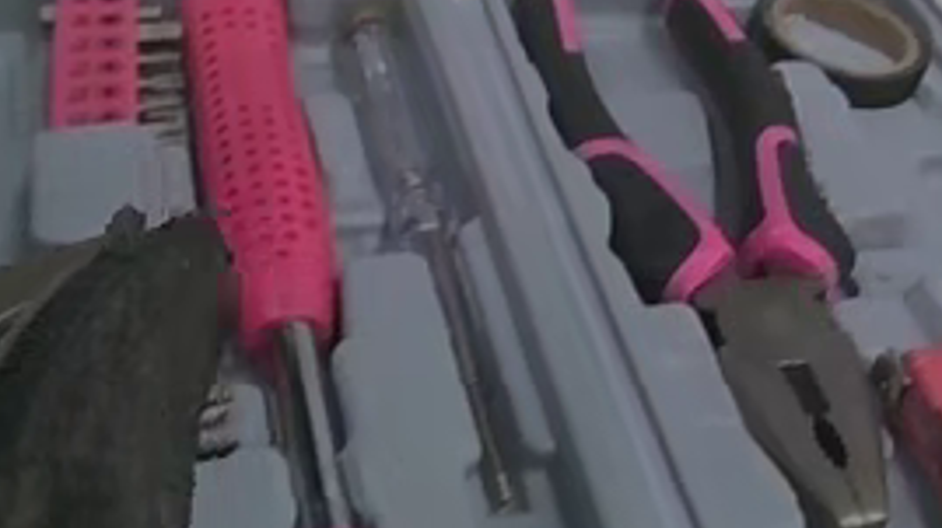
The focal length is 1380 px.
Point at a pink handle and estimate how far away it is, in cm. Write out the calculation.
Position in the image: (253, 141)
Endpoints: (200, 174), (313, 151)
Size in pixels = √((313 − 200)² + (174 − 151)²) = 115 px
True size ≈ 2.1 cm
Depth = focal length × true size ÷ size in pixels = 1380 × 2.1 ÷ 115 = 25.2 cm
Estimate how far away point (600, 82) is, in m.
0.303
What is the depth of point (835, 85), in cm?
31.4
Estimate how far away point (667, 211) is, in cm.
26.0
